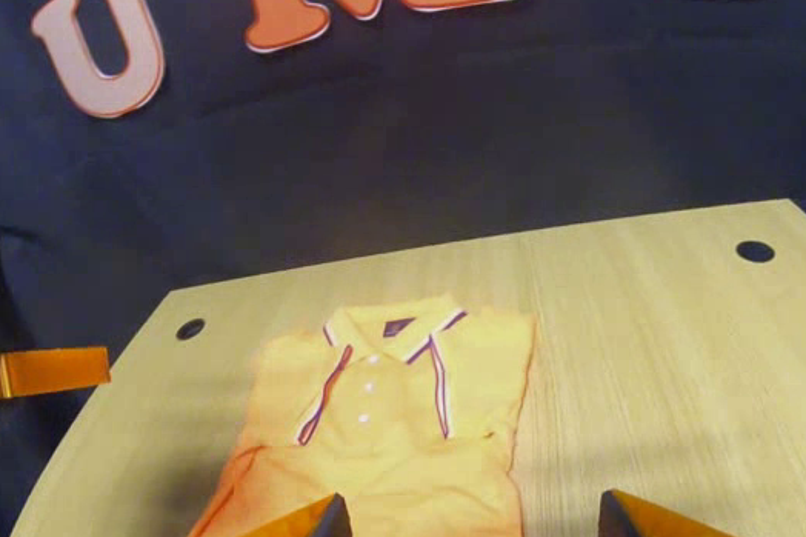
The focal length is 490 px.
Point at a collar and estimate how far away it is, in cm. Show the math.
Pixel: (419, 319)
Edges: (328, 340), (451, 325)
Size in pixels = √((451 - 328)² + (340 - 325)²) = 124 px
Real size ≈ 15.4 cm
Distance = focal length · real size / size in pixels = 490 · 15.4 / 124 = 60.9 cm
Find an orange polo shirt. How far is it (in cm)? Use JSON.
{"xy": [391, 388], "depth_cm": 49.6}
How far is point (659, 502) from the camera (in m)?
0.33
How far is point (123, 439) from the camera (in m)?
0.49
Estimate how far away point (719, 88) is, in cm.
53.5
